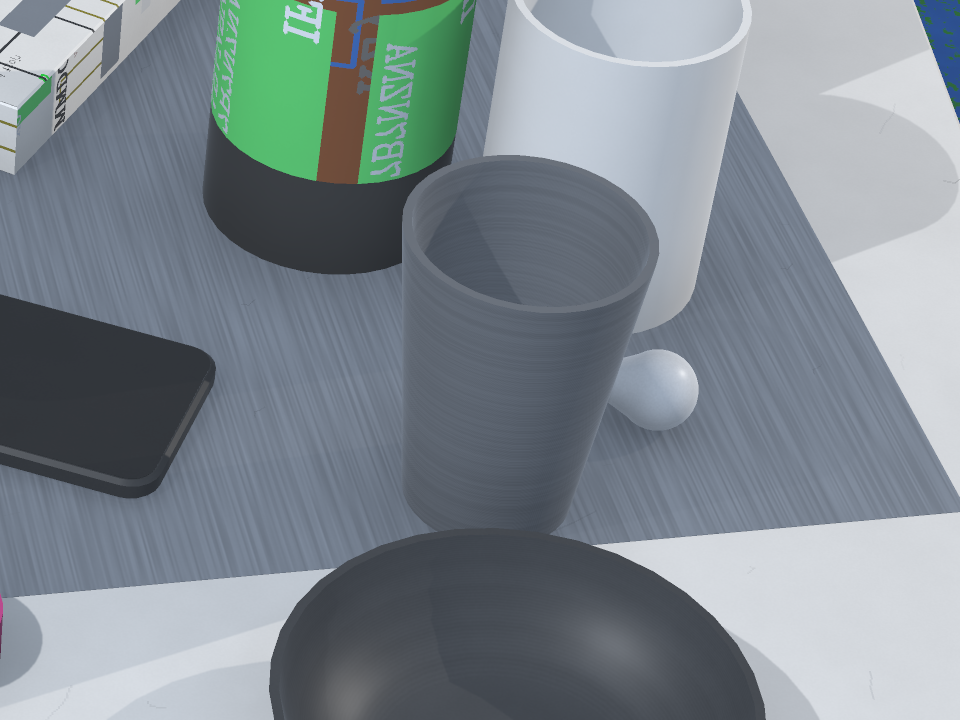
Report the depth value at the cup at pixel x=505, y=363.
40.9 in

How far is the point at x=513, y=662 from me, looking through this camera?
41.3 in

need distance the bulb at pixel x=655, y=389 to the cup at pixel x=505, y=363
4.4 in

camera to the bulb at pixel x=655, y=389 distance pls
44.7 in

